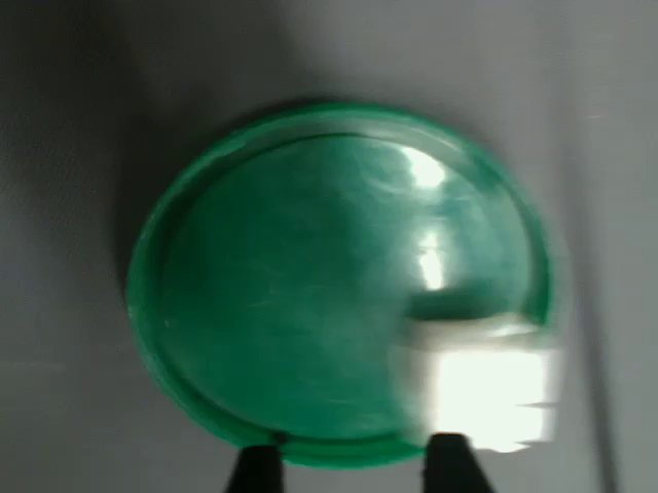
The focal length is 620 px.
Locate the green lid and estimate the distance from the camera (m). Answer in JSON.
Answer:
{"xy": [309, 297], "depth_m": 0.131}

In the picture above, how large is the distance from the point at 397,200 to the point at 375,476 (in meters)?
0.08

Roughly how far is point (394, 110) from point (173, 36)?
1.64 inches

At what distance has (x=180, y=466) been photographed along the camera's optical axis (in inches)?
6.14

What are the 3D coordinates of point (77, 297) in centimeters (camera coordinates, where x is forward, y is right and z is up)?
(13.3, -5.4, -1.1)

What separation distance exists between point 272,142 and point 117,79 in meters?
0.03

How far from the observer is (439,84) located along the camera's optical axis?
11.7cm

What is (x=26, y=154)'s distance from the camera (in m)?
0.12

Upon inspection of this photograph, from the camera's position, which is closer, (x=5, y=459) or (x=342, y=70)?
(x=342, y=70)

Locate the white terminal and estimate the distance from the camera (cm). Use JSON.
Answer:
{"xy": [483, 395], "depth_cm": 13.9}

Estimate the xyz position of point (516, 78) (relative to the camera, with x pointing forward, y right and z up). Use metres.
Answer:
(0.117, 0.035, 0.032)

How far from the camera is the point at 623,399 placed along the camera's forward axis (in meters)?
0.15

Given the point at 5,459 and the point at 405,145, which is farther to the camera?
the point at 5,459

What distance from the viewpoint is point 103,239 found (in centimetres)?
12.8

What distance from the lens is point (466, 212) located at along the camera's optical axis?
0.410ft

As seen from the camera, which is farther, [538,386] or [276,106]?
[538,386]

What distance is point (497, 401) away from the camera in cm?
14.0

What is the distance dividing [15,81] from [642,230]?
126 millimetres

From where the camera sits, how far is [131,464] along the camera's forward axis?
15.5 centimetres
